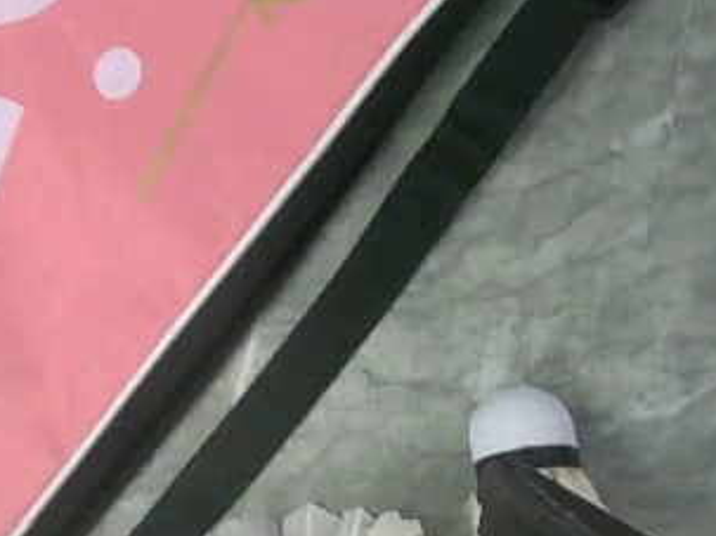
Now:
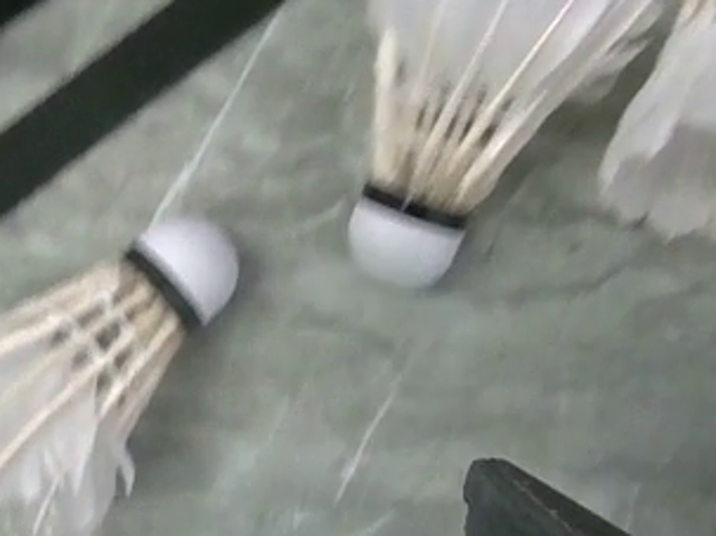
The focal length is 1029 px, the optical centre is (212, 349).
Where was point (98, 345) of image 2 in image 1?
out of view
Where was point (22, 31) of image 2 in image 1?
out of view
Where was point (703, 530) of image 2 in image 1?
out of view
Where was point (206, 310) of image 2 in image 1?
out of view
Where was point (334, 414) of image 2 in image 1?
out of view
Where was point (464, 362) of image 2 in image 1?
out of view
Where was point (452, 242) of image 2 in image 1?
out of view
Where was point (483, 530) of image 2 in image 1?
on the gripper
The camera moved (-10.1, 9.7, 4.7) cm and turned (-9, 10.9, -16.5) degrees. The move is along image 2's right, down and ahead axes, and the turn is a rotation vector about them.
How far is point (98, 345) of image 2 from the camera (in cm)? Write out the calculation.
In image 1: out of view, so can't triangulate
Estimated depth ≈ 23.5 cm
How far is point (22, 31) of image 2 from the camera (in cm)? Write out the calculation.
In image 1: out of view, so can't triangulate
Estimated depth ≈ 27.0 cm
